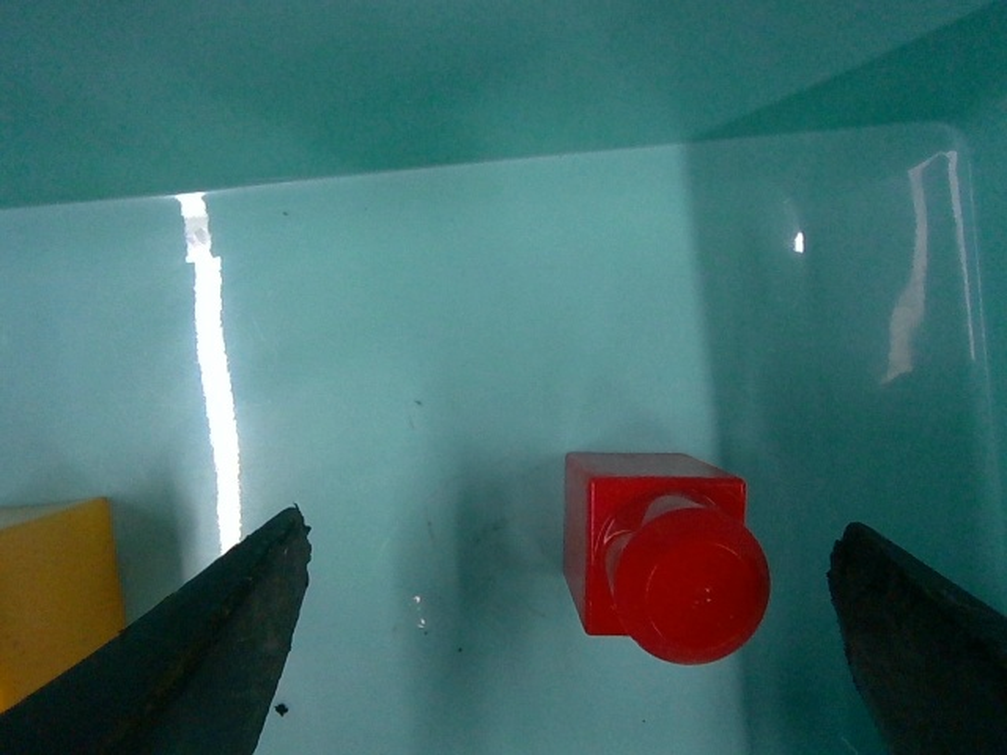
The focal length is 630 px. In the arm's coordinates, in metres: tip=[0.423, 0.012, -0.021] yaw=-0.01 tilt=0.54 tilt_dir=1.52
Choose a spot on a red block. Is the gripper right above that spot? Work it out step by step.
Red block: at (661, 543)
Where the gripper would land: (545, 487)
Error right in the picture ≈ 0.014 m
Error up in the picture ≈ -0.001 m
Picture right, in the arm's axes = (cos(yaw), sin(yaw)) = (cos(-0.01), sin(-0.01)) = (1.000, -0.010)
Picture up, in the arm's axes = (-sin(yaw), cos(yaw)) = (0.010, 1.000)
Move = error right × picture right + error up × picture up = 0.014 × (1.000, -0.010) + (-0.001) × (0.010, 1.000) = (0.014, -0.001) m
Goal = tip + move = (0.423, 0.012) + (0.014, -0.001) = (0.437, 0.011) m
Length of the move = √(0.014² + (-0.001)²) = 0.014 m
Lined up (within 0.02 m)? 0.014 < 0.02, so yes
